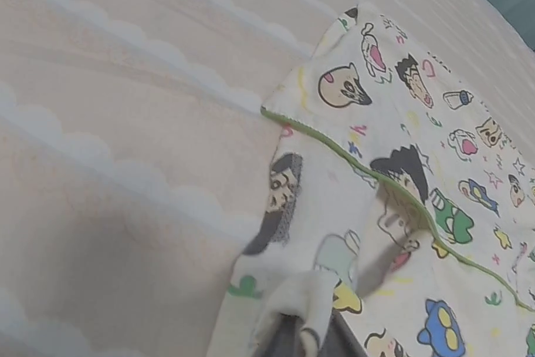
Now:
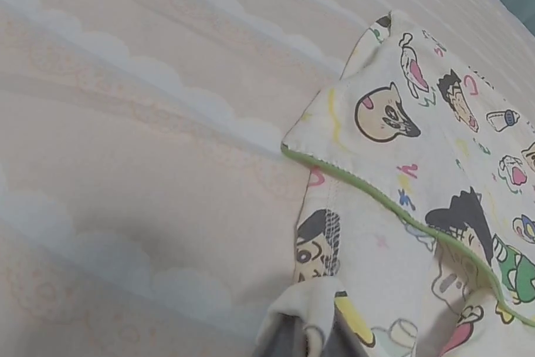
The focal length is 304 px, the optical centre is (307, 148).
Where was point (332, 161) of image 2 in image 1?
[299, 119]
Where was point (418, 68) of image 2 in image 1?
[378, 52]
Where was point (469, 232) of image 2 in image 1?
[404, 176]
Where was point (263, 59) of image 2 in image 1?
[248, 43]
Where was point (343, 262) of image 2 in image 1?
[304, 188]
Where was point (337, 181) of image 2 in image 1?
[302, 134]
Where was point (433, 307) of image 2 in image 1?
[380, 238]
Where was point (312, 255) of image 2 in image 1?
[281, 184]
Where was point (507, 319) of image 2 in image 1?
[442, 254]
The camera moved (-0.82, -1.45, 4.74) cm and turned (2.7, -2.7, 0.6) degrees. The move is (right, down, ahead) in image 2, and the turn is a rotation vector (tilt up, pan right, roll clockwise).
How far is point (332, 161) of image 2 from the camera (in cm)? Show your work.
Same point in image 1: (299, 119)
Lens distortion: small
With the camera's turn undone = (299, 119) rotated by (-2.7, 2.7, -0.6) degrees = (313, 133)
Shift in y = 133 − 161 = -28 px
Pixels from centre = 133 − 148 = -15 px
Depth = (focal length × move down − pixels from centre × move ahead) ÷ shift = (304 × (-1.45) − (-15) × 4.74) ÷ (-28) = (-440.8 − (-71.1)) ÷ (-28) = -369.7 ÷ (-28) = 13.2 cm
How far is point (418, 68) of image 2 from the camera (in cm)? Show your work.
Same point in image 1: (378, 52)
Lens distortion: too large to triangulate
Depth by eye ≈ 22.9 cm
